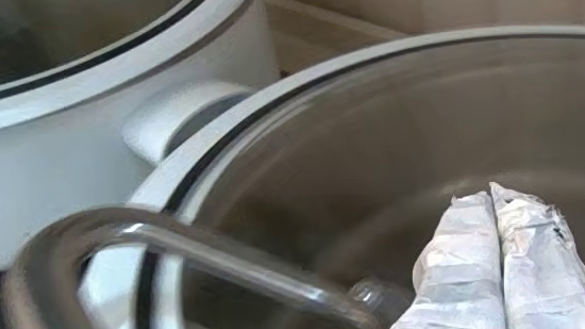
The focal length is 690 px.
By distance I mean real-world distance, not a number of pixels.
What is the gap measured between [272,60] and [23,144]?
20.0cm

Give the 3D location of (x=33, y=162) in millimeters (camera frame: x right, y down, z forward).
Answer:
(-142, 1, 425)

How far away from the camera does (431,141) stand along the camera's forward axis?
0.374 meters

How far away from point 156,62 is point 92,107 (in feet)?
0.147

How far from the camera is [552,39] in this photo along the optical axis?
35.8 centimetres

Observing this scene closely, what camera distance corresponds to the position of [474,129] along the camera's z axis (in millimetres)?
375

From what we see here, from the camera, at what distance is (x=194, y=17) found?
46.6 cm

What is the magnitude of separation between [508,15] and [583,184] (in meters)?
0.194

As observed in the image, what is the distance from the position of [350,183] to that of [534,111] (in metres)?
0.112

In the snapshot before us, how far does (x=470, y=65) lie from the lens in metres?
0.366

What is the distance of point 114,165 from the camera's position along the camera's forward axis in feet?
1.448

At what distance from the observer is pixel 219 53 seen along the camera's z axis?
0.470m

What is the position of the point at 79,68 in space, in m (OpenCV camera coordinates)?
(-0.117, -0.052, 0.429)

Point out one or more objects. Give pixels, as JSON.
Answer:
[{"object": "handle", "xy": [227, 262]}]

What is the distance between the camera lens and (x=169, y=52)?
44.1 centimetres
